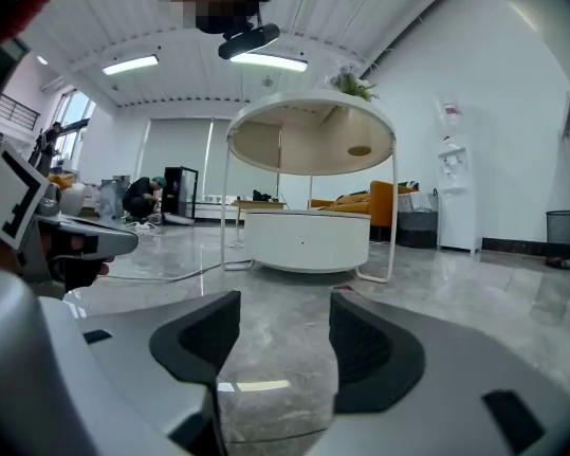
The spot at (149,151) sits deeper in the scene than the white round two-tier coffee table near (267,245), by 254.9 centimeters.
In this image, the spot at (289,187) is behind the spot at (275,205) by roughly 81.8 centimeters.
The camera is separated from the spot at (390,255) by 41.1 centimeters.
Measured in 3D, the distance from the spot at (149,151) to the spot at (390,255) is 483.8 centimeters.
